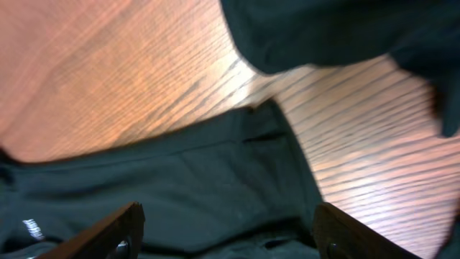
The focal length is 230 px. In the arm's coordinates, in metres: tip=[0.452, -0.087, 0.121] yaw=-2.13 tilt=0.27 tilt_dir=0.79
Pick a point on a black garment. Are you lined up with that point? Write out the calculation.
Black garment: at (218, 177)
Where the gripper would land: (265, 118)
Error right in the image ≈ -0.046 m
Error up in the image ≈ -0.070 m
Image right, in the arm's axes = (cos(yaw), sin(yaw)) = (cos(-2.13), sin(-2.13)) = (-0.531, -0.848)
Image up, in the arm's axes = (-sin(yaw), cos(yaw)) = (0.848, -0.531)
Move = error right × image right + error up × image up = -0.046 × (-0.531, -0.848) + (-0.070) × (0.848, -0.531) = (-0.035, 0.076) m
Target = tip + move = (0.452, -0.087) + (-0.035, 0.076) = (0.417, -0.011) m
Distance to move = √((-0.035)² + 0.076²) = 0.084 m
Lined up (within 0.02 m)? 0.084 ≥ 0.02, so no
